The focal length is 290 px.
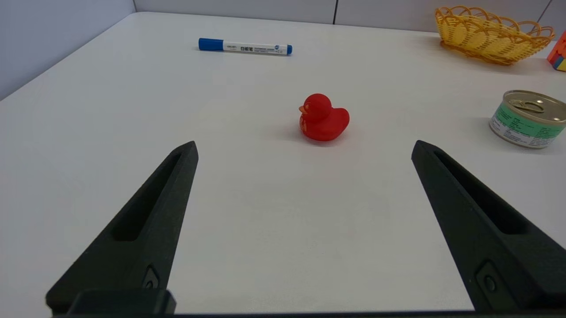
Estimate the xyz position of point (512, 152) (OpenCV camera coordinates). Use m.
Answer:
(0.236, -0.011, 0.296)

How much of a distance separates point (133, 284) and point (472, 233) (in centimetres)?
9.2

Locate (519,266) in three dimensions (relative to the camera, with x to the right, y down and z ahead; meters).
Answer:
(0.055, 0.024, 0.067)

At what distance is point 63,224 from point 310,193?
18.2cm

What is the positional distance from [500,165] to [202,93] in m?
0.332

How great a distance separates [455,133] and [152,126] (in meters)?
0.326

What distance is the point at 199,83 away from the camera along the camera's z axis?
0.365m

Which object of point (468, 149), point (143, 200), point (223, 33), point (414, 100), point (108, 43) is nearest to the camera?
point (143, 200)

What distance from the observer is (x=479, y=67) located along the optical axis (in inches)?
18.23

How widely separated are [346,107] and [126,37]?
15.18 inches

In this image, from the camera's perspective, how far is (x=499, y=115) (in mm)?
315

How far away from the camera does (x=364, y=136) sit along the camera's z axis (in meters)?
0.300

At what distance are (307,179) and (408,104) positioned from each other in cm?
19.5

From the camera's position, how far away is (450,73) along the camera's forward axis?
1.436ft

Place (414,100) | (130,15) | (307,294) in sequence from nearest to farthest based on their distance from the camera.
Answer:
(307,294)
(414,100)
(130,15)

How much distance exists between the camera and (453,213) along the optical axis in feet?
0.305

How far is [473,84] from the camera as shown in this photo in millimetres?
412

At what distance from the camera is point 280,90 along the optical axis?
0.364 meters

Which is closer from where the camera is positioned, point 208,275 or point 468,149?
point 208,275

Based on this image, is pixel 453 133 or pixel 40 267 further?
pixel 453 133

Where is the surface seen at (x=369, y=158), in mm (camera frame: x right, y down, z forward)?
(79, -4, 274)

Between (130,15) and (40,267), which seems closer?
(40,267)

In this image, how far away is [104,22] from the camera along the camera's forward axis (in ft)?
1.584
